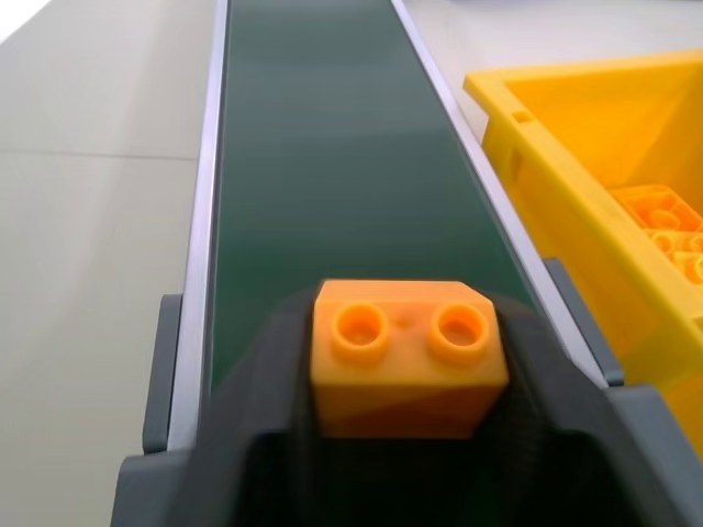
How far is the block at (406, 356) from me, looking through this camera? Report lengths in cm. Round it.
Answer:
7 cm
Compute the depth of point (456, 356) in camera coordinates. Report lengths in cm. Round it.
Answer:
7 cm
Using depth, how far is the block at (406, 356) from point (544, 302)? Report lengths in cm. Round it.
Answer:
6 cm
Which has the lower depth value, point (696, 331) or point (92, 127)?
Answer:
point (696, 331)
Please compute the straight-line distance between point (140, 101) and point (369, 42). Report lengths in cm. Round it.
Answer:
17 cm
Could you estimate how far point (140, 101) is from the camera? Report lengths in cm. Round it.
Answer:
28 cm
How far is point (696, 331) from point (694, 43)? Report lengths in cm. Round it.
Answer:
38 cm
